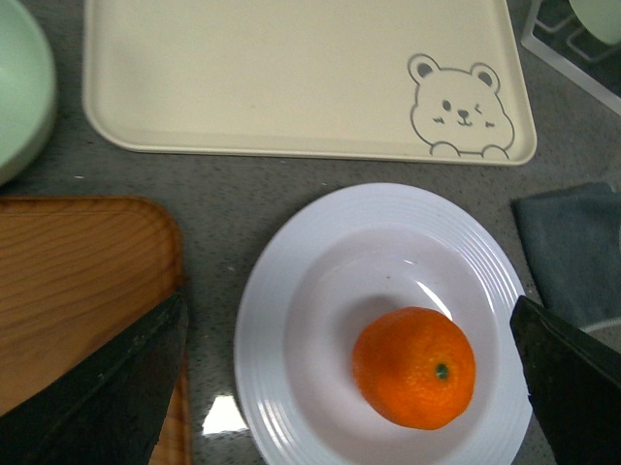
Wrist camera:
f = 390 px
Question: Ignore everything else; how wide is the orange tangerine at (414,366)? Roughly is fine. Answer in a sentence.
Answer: That'd be about 7 cm.

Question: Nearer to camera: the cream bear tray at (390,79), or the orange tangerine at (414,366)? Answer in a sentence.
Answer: It's the orange tangerine.

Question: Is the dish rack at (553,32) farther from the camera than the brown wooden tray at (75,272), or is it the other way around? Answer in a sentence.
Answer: I'd go with the dish rack.

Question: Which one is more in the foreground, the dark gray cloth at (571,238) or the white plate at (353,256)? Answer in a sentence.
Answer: The white plate is nearer the lens.

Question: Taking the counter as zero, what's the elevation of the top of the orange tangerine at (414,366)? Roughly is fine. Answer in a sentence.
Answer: It reaches 7 cm.

